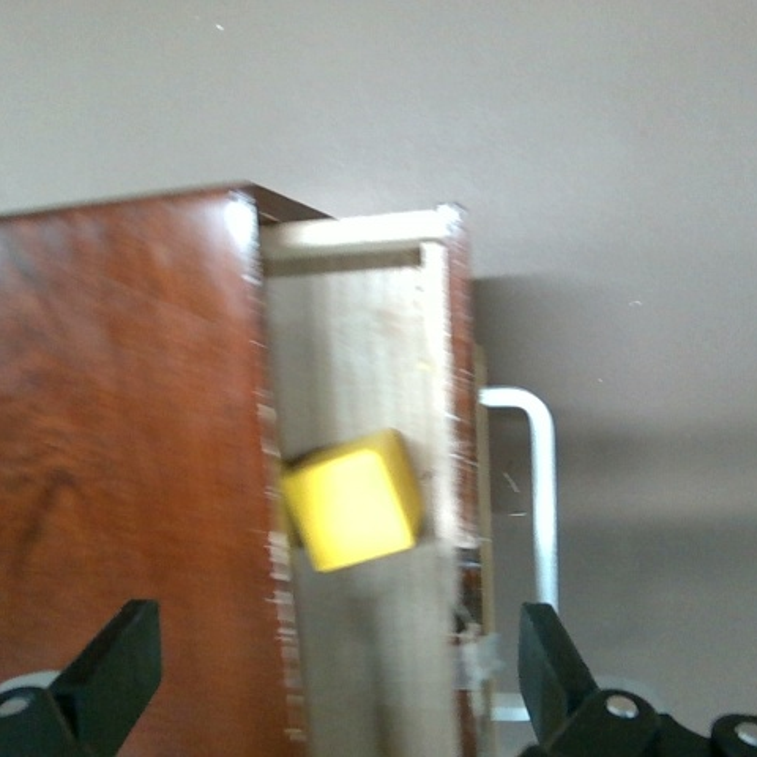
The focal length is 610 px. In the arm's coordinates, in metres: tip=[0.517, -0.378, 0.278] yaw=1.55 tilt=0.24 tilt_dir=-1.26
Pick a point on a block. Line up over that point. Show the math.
Block: pixel (352, 495)
Where the gripper would land: (422, 466)
Gap right in the picture ≈ -0.026 m
Gap up in the picture ≈ -0.005 m
Picture right, in the arm's axes = (cos(yaw), sin(yaw)) = (cos(1.55), sin(1.55)) = (0.021, 1.000)
Picture up, in the arm's axes = (-sin(yaw), cos(yaw)) = (-1.000, 0.021)
Move = gap right × picture right + gap up × picture up = -0.026 × (0.021, 1.000) + (-0.005) × (-1.000, 0.021) = (0.004, -0.026) m
New position = tip + move = (0.517, -0.378) + (0.004, -0.026) = (0.521, -0.404) m
Distance to move = √(0.004² + (-0.026)²) = 0.026 m
Lined up already (within 0.02 m)? 0.026 ≥ 0.02, so no
